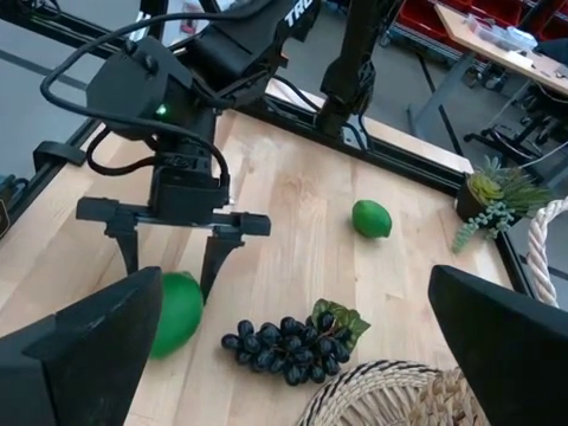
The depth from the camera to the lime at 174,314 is 34 centimetres.
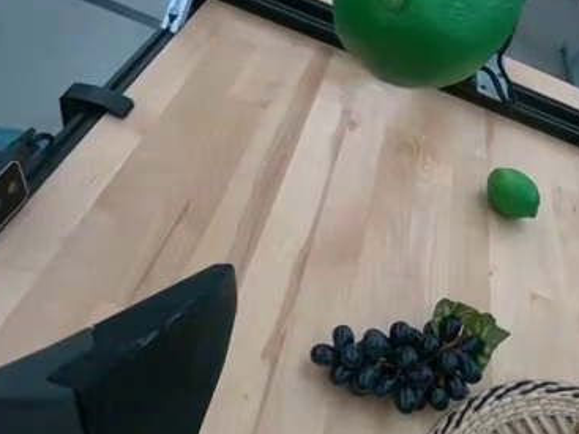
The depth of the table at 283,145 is 55 centimetres.
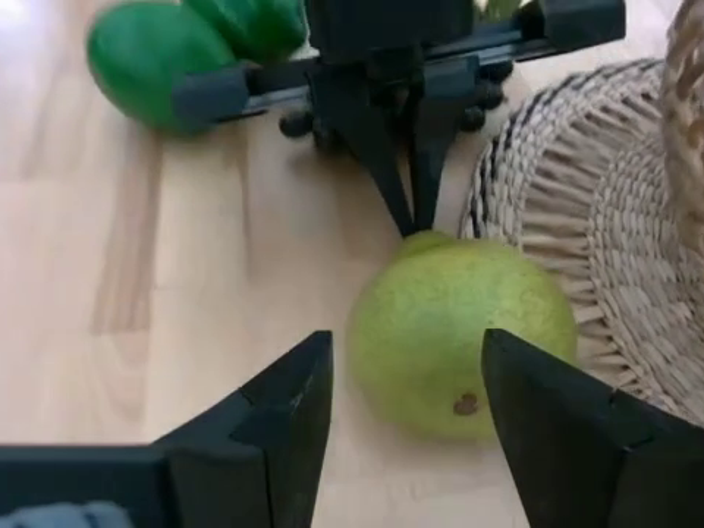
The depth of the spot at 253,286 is 23 centimetres.
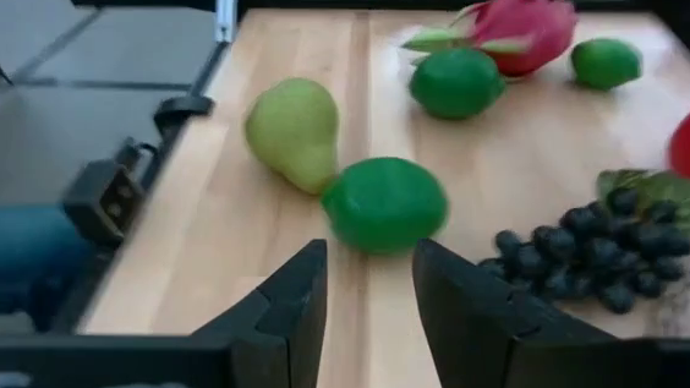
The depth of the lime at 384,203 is 25 centimetres.
